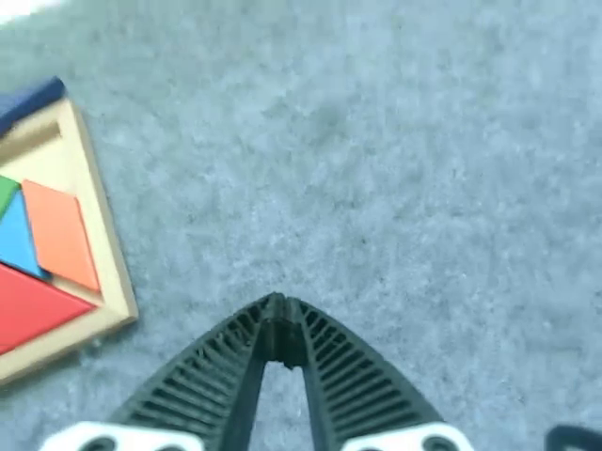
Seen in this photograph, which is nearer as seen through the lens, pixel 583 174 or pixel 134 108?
pixel 583 174

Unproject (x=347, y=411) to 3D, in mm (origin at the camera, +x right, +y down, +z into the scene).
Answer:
(7, 36, 83)

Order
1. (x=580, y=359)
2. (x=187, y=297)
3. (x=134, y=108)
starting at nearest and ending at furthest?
(x=580, y=359) → (x=187, y=297) → (x=134, y=108)

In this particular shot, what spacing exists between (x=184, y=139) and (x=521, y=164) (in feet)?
0.509

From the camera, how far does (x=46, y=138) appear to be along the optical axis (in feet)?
0.726

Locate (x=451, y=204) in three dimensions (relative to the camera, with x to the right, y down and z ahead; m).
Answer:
(0.058, -0.009, 0.178)

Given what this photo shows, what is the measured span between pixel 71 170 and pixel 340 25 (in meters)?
0.150

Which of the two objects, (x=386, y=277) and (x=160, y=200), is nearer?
(x=386, y=277)

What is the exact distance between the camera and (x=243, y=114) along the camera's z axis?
20.9 cm

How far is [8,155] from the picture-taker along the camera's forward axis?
0.222 metres

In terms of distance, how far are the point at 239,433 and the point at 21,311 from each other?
0.151 m

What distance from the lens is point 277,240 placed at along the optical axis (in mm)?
187

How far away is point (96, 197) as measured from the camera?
0.657 feet

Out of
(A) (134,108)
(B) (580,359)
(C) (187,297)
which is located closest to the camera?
(B) (580,359)

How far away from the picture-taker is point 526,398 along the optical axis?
153mm

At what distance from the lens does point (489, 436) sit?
0.497 ft

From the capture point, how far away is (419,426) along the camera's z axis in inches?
3.12

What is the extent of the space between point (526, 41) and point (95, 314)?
226 mm

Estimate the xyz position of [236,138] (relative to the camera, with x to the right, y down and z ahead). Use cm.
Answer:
(-3.7, -4.2, 20.6)

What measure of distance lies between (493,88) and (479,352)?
11.4 centimetres

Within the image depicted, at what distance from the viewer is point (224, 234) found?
193mm
